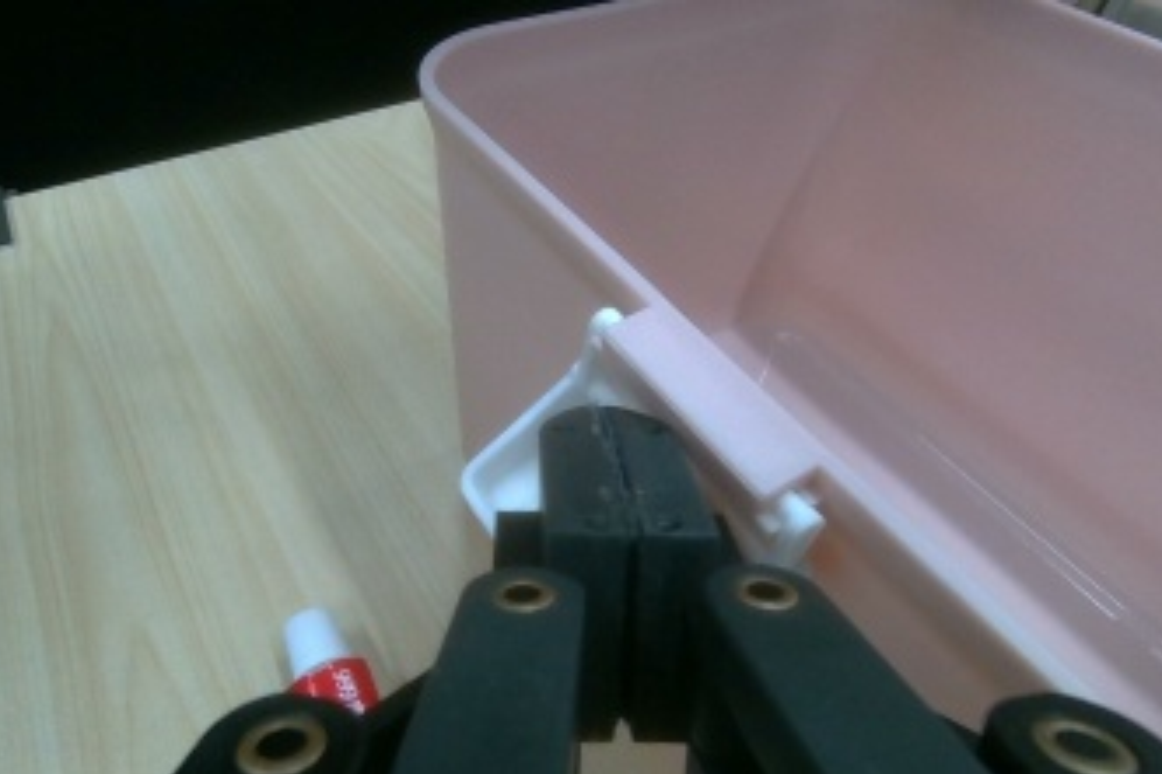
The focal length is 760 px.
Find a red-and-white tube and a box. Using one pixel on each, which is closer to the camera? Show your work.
Red-and-white tube: at (334, 674), depth: about 17.9 cm
Box: at (904, 204), depth: about 23.7 cm
Depths: 17.9 < 23.7
Closer: red-and-white tube
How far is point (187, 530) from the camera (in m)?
0.23
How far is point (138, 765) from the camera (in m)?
0.18
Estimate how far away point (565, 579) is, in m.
0.07
